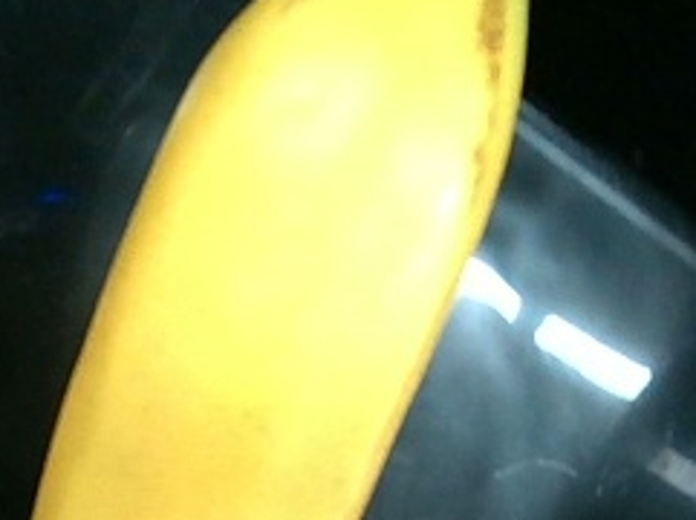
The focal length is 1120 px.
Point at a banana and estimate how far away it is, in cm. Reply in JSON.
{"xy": [316, 197], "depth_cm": 10.9}
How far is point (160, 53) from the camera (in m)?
0.234
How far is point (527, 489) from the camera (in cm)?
26.3
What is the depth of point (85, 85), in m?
0.234
